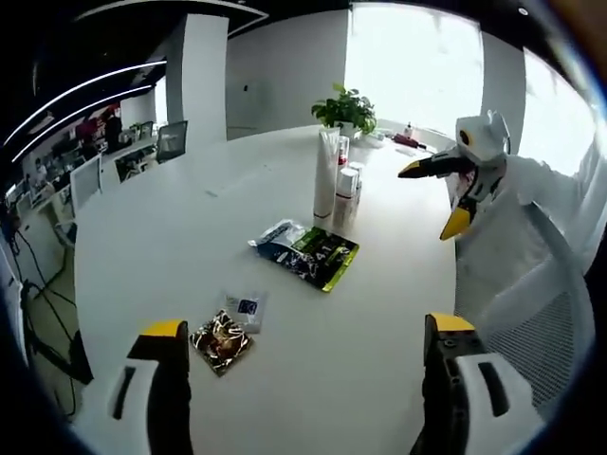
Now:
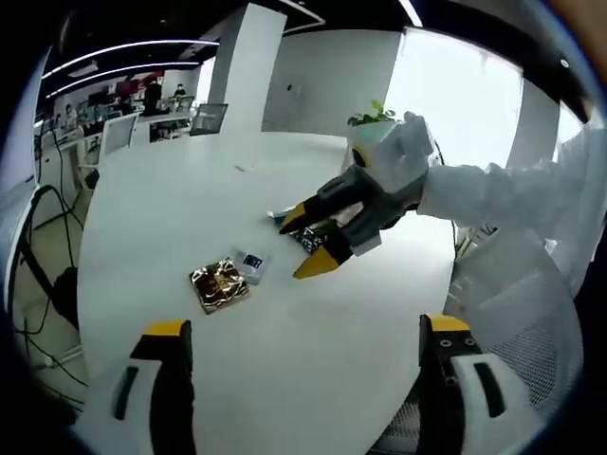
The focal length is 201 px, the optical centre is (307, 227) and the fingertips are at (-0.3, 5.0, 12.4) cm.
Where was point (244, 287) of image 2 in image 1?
[247, 340]
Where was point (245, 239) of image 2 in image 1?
[233, 280]
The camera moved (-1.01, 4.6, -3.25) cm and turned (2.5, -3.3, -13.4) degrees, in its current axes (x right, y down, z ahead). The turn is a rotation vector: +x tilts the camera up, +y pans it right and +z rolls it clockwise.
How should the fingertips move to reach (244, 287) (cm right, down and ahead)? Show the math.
In image 1: (247, 340)
Lens distortion: too large to triangulate
Estimated depth ≈ 23.0 cm
Right of the camera ≈ -7.7 cm
Down from the camera ≈ 7.4 cm
Offset = (right, down, depth) - fingertips = (-7.7, 7.4, 23.0) - (-0.3, 5.0, 12.4) = (-7.4, 2.4, 10.6) cm
Between the fingers? no
